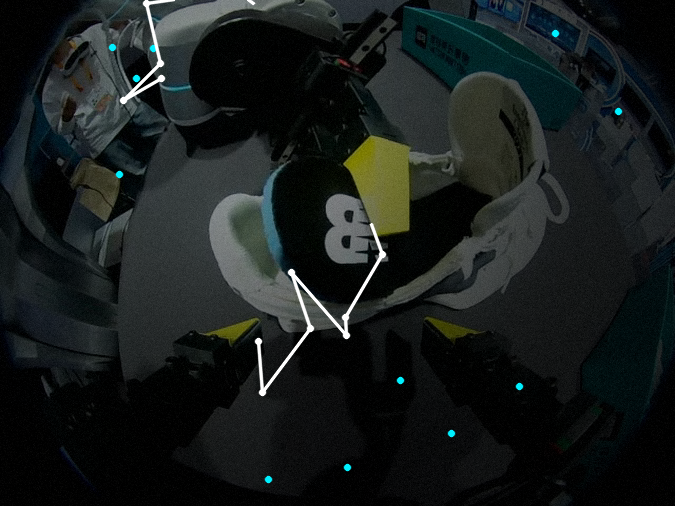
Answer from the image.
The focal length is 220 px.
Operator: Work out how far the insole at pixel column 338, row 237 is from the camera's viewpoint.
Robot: 0.082m.
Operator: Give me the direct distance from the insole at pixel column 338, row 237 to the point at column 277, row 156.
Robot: 0.103m.
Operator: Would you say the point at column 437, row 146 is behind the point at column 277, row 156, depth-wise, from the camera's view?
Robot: Yes.
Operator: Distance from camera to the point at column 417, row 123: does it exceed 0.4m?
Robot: No.
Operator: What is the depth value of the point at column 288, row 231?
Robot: 0.074m.
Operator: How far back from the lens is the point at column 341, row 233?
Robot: 0.083m.
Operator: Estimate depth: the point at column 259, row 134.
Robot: 0.285m.
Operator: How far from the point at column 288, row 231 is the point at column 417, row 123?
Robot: 0.291m.
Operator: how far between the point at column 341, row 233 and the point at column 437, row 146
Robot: 0.247m.
